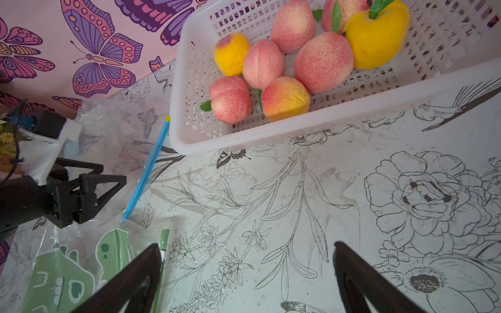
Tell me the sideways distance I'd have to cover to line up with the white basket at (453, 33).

22.4 centimetres right

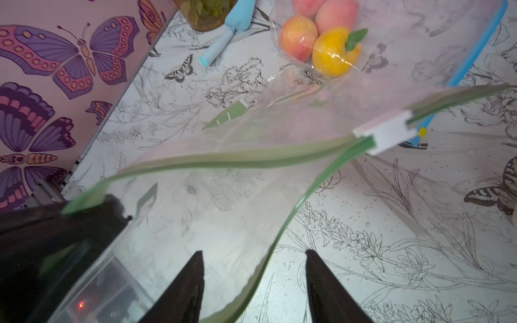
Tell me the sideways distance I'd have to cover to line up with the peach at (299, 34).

7.4 centimetres right

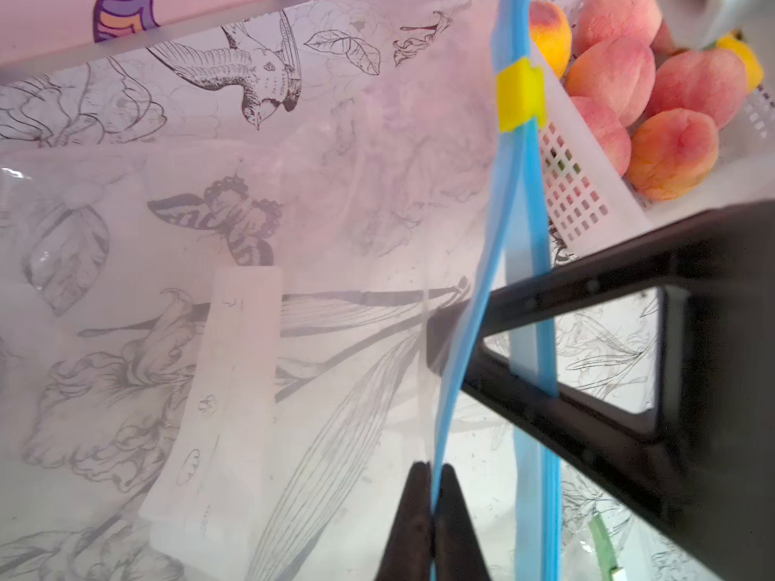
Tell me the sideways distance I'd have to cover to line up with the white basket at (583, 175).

9.3 centimetres right

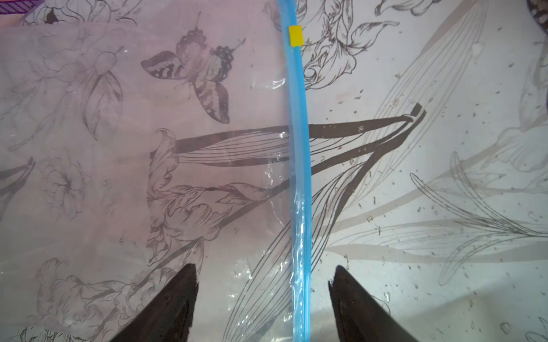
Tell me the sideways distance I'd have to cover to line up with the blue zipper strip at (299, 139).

2.6 centimetres right

